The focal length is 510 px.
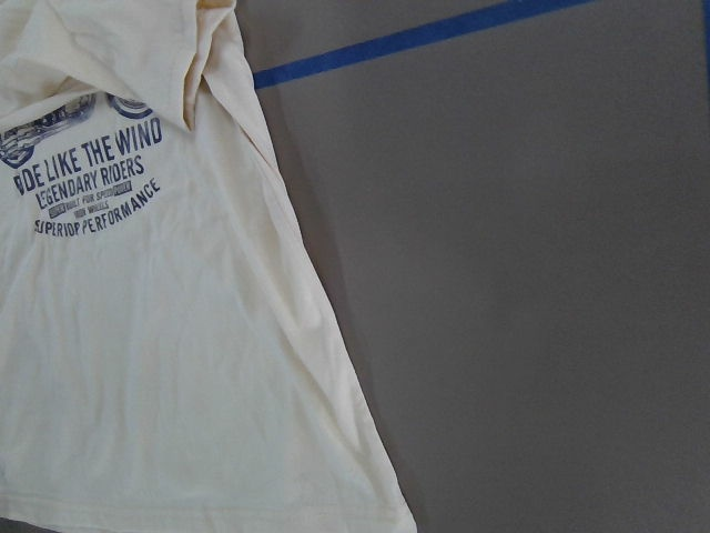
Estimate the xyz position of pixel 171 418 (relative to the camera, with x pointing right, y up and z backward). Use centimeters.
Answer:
(-13.0, -10.8, -36.1)

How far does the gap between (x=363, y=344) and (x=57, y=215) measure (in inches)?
10.19

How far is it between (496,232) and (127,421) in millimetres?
298

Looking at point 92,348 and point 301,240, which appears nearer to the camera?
point 301,240

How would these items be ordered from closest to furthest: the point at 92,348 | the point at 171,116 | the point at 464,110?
the point at 464,110 → the point at 171,116 → the point at 92,348

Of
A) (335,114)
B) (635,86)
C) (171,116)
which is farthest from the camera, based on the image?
(171,116)

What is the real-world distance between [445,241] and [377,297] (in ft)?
0.166

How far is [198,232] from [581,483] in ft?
0.869

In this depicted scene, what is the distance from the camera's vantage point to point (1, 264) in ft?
1.369

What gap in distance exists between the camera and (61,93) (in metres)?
0.362

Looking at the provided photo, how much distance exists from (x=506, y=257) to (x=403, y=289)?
59mm

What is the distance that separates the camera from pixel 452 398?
0.929 feet

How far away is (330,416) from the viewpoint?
304 millimetres

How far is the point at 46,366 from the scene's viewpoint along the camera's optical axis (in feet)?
1.340

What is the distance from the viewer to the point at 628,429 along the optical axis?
250 millimetres

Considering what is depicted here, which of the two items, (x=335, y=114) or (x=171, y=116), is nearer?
(x=335, y=114)

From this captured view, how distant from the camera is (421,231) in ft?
0.916

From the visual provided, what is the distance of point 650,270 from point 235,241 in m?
0.228

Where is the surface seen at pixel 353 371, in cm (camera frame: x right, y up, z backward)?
(-0.2, -6.2, -30.1)

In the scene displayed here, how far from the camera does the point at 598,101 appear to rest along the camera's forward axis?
239 millimetres

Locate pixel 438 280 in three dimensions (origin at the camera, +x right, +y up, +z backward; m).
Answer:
(0.045, -0.008, -0.278)

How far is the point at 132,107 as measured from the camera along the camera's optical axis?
0.348m
